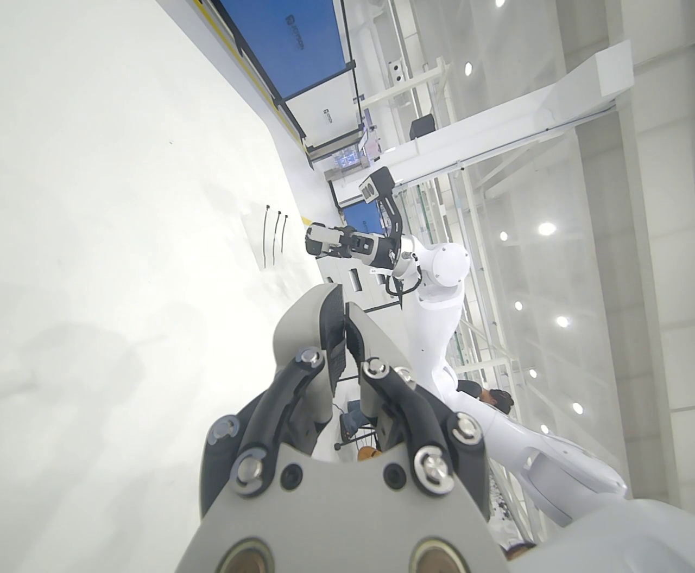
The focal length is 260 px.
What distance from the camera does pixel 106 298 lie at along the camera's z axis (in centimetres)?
17.3

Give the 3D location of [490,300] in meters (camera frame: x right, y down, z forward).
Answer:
(2.779, -0.038, 4.619)

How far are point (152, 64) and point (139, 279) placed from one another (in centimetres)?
27.0

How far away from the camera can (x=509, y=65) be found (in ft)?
9.189

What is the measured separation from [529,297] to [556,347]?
31.42 inches

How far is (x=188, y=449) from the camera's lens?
200 mm

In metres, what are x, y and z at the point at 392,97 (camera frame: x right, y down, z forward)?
(0.795, -3.309, 3.919)

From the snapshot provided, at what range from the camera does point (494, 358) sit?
4.605m

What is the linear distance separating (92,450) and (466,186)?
17.203 feet

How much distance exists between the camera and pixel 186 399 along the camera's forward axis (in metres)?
0.212

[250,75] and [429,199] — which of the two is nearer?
[250,75]

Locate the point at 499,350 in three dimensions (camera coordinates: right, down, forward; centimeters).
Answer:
(285.9, 87.4, 448.7)

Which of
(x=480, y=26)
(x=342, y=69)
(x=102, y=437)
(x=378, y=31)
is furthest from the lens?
(x=378, y=31)

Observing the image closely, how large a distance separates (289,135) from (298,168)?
0.376 metres

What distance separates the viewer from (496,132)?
268.5cm

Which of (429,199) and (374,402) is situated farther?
(429,199)

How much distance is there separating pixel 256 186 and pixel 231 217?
0.153 meters

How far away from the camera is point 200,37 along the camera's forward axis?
1.411 m

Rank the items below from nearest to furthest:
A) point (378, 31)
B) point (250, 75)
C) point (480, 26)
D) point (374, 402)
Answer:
1. point (374, 402)
2. point (250, 75)
3. point (480, 26)
4. point (378, 31)

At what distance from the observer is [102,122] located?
20.0cm

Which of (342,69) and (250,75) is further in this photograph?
(342,69)

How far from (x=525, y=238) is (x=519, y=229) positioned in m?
0.175

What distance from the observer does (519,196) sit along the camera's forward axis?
3.423 m
